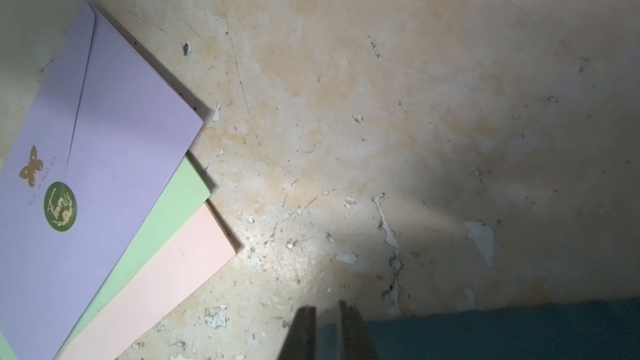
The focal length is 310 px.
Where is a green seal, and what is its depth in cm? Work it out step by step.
Location: (59, 206)
Endpoints: (60, 182), (60, 231)
Span in pixels = 231 − 182 = 49 px
True span ≈ 3.1 cm
Distance = focal length × true span / span in pixels = 310 × 3.1 / 49 = 19.6 cm
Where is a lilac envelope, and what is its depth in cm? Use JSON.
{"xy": [110, 128], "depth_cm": 19.0}
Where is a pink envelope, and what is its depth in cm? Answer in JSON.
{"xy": [198, 250], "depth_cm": 17.5}
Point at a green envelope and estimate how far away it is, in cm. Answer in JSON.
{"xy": [183, 197], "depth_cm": 17.6}
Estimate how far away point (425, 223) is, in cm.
14.4
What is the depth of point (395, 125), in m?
0.144
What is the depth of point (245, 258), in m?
0.171
